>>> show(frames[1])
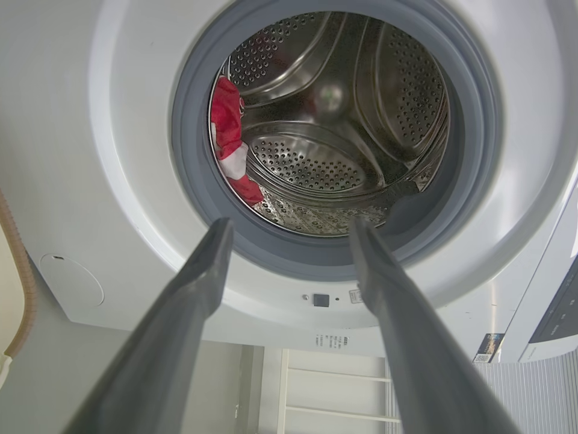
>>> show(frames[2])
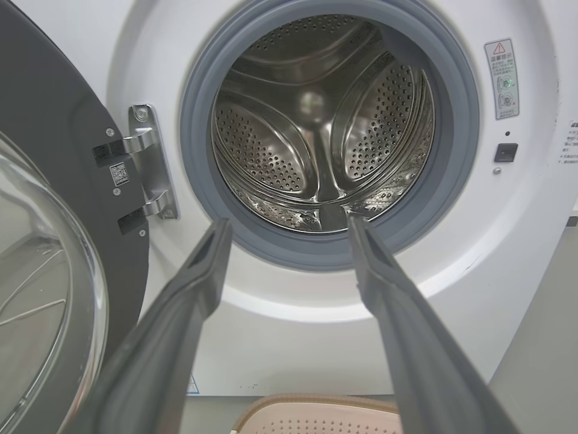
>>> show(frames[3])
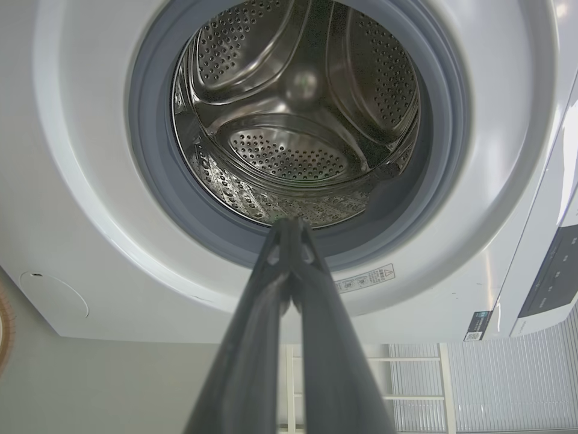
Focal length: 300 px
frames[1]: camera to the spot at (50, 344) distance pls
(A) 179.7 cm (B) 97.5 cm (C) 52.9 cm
C
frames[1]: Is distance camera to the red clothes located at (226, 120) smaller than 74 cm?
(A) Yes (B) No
A
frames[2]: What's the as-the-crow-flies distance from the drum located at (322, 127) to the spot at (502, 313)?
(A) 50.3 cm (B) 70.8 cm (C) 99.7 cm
A
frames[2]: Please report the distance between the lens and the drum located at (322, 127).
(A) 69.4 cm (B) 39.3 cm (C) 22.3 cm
A
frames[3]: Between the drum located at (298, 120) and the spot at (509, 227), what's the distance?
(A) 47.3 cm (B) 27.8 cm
A
